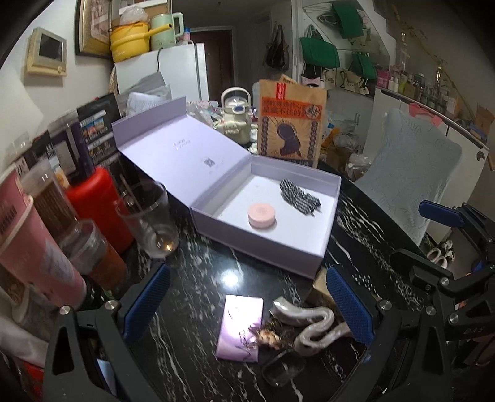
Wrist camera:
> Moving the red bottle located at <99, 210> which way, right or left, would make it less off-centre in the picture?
right
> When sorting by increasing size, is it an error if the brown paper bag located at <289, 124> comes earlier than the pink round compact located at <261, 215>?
yes
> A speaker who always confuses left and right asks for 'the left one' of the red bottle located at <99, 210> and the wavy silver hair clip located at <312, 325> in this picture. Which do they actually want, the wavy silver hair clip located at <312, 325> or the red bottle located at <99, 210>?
the wavy silver hair clip
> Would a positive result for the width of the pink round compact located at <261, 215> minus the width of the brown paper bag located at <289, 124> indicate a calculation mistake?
yes
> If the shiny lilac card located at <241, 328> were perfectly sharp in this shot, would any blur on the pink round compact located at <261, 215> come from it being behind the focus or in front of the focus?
behind the focus
